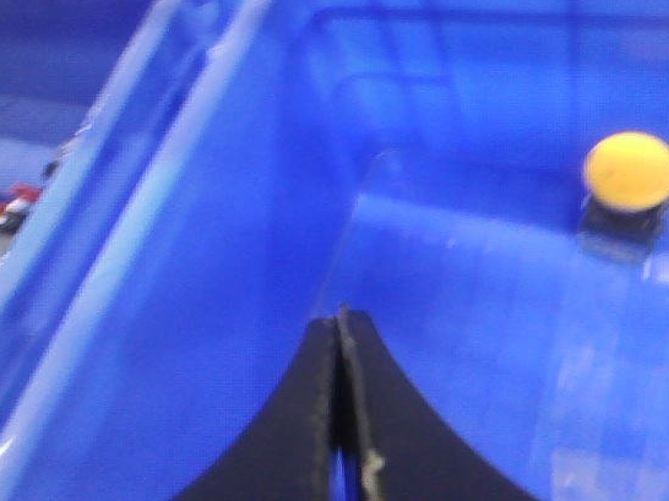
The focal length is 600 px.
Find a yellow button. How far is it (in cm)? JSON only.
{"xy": [632, 168], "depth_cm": 26.1}
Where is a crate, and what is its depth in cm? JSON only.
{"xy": [396, 113], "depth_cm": 35.8}
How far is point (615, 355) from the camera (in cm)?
29.3
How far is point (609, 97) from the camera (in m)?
0.285
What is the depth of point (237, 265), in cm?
28.3
